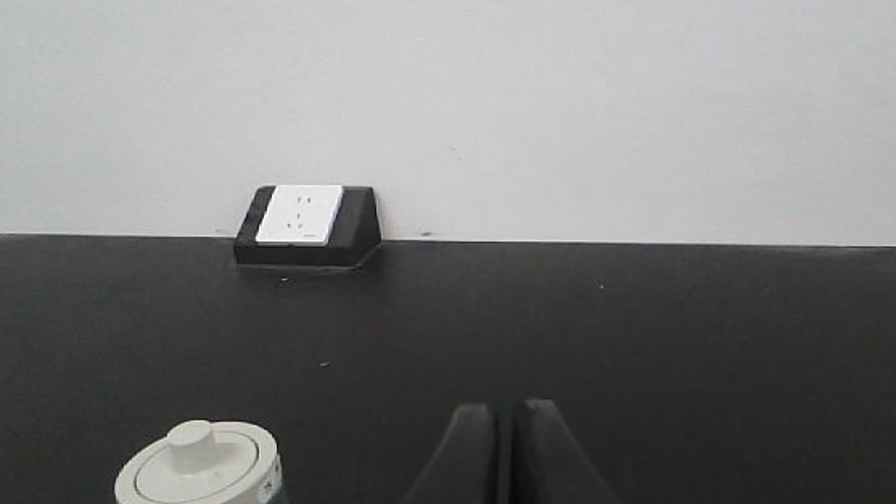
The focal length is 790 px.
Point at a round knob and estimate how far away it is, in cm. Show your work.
Pixel: (190, 440)
Edge pixels: (186, 423), (198, 471)
Apparent span = √((198 - 186)² + (471 - 423)²) = 49 px
Actual span ≈ 2.5 cm
Depth = focal length · actual span / apparent span = 790 · 2.5 / 49 = 40.3 cm
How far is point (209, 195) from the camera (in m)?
1.00
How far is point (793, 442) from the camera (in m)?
0.55
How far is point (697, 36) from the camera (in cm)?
81.9
